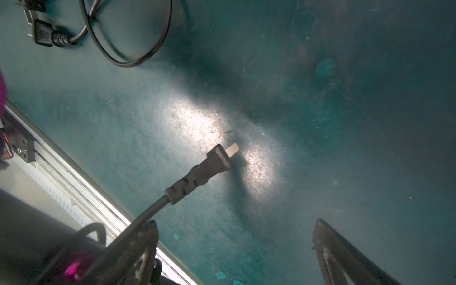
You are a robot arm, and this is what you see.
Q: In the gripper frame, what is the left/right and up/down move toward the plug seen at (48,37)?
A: 242mm to the left; 105mm up.
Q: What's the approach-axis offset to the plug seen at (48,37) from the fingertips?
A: 177mm.
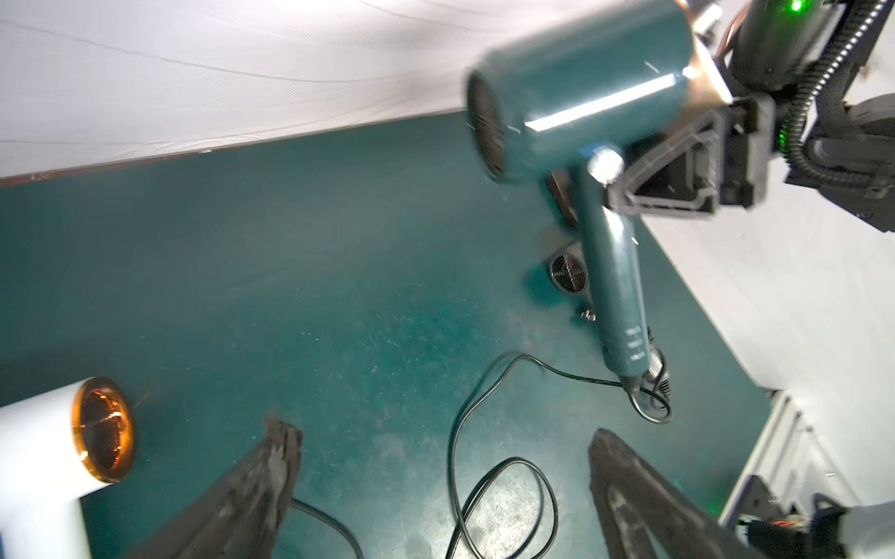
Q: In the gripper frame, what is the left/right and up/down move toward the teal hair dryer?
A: 68mm to the right; 91mm up.
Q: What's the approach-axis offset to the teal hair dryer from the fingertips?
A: 117mm.
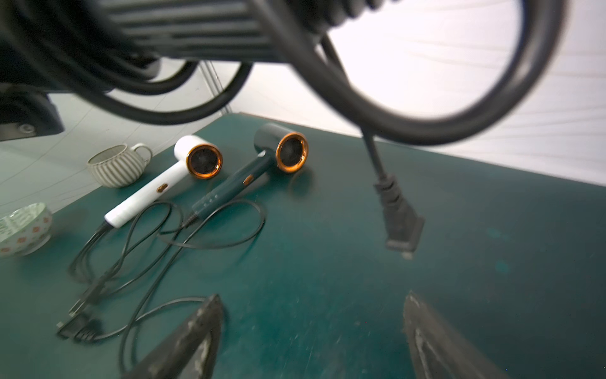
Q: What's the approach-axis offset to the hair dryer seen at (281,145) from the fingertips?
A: 339mm.
